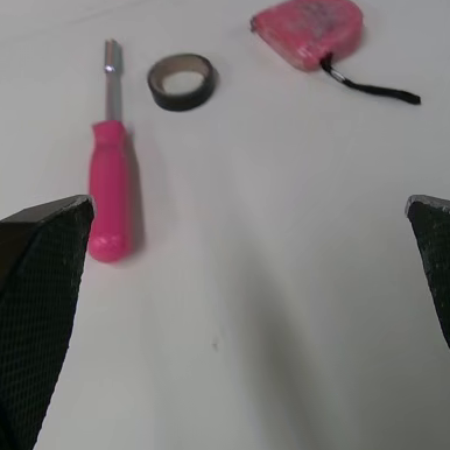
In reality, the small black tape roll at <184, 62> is 1.6 inches wide.
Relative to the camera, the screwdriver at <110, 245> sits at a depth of 8.4 inches.
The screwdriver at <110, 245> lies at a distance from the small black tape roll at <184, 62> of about 5.7 inches.
